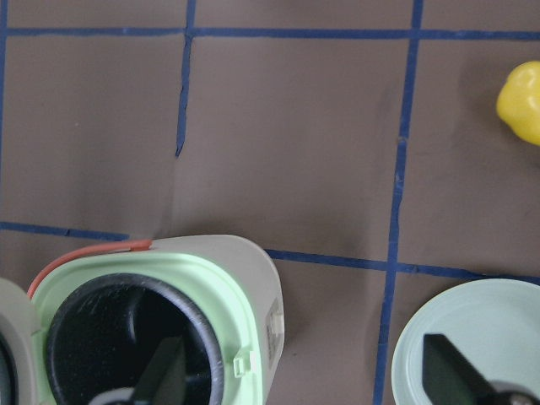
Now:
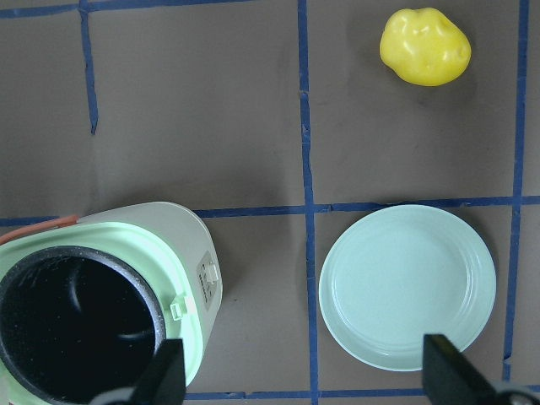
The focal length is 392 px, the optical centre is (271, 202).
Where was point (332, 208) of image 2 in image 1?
[417, 270]
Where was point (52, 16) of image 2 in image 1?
[157, 38]
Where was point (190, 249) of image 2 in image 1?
[263, 295]
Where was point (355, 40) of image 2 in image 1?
[467, 91]
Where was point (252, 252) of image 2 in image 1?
[321, 305]
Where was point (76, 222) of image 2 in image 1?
[149, 247]
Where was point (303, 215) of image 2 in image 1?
[383, 272]
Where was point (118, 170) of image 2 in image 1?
[194, 196]
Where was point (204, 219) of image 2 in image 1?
[275, 261]
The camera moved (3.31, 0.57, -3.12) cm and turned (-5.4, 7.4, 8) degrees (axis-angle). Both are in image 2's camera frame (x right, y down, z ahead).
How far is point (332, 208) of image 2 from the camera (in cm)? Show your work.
Match in image 1: (417, 270)
Lens distortion: small
With the camera's turn undone = (417, 270) rotated by (5.4, -7.4, -8) degrees = (366, 214)
Parallax in x = 366 - 332 = 34 px
Pixels from centre = 366 - 271 = 95 px
Depth = (focal length · move right - pixels from centre · move ahead) / parallax = (392 · 3.31 - 95 · (-3.12)) / 34 = (1297.52 - (-296.4)) / 34 = 1593.92 / 34 = 46.9 cm
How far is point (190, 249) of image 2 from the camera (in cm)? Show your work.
Match in image 1: (263, 295)
Lens distortion: small
With the camera's turn undone = (263, 295) rotated by (5.4, -7.4, -8) degrees = (223, 261)
Parallax in x = 223 - 190 = 33 px
Pixels from centre = 223 - 271 = -48 px
Depth = (focal length · move right - pixels from centre · move ahead) / parallax = (392 · 3.31 - (-48) · (-3.12)) / 33 = (1297.52 - 149.76) / 33 = 1147.76 / 33 = 34.8 cm
